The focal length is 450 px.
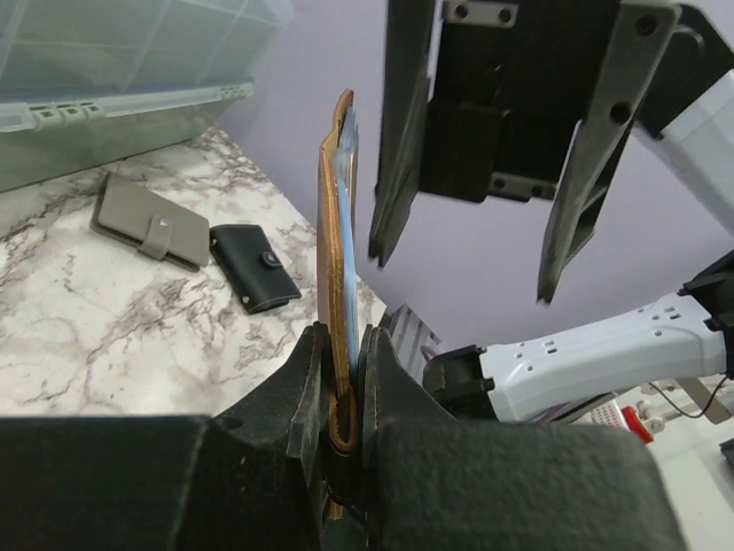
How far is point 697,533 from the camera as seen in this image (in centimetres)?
207.6

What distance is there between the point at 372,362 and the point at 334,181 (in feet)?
0.17

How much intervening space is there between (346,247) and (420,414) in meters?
0.05

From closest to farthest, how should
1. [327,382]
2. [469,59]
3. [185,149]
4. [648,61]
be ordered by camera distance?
[327,382] → [648,61] → [469,59] → [185,149]

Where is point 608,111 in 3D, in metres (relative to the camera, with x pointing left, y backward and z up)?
(-0.095, -0.179, 0.068)

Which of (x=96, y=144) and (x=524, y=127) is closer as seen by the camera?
(x=524, y=127)

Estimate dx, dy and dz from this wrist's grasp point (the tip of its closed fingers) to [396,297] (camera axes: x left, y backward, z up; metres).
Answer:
(-0.049, -0.612, -0.009)

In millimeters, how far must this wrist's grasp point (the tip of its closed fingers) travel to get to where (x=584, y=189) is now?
109

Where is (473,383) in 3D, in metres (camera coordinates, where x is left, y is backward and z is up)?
(-0.095, -0.416, -0.095)

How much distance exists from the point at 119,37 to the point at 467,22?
23.6 centimetres

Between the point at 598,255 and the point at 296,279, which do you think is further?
the point at 598,255

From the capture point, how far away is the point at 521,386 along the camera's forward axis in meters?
0.40

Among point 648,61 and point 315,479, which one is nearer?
point 315,479

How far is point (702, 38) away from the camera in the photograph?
0.800 feet

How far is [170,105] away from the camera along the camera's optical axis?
390mm

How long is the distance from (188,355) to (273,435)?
353mm

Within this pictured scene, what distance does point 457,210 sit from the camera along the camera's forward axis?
0.69m

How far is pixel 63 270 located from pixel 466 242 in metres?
0.53

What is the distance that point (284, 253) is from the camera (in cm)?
59.8

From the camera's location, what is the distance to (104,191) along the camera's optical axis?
1.317 feet

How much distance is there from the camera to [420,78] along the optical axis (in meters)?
0.20

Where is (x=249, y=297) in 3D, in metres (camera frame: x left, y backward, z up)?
(0.127, -0.470, -0.018)

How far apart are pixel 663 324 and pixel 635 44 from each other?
0.940 feet

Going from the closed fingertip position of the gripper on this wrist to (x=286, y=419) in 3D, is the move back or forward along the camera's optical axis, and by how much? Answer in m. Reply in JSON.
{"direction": "back", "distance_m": 0.074}

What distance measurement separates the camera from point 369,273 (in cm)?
74.5

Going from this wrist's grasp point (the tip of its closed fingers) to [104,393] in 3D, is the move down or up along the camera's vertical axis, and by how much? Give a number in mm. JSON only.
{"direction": "down", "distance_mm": 59}

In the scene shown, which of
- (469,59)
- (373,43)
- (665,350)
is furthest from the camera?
(373,43)
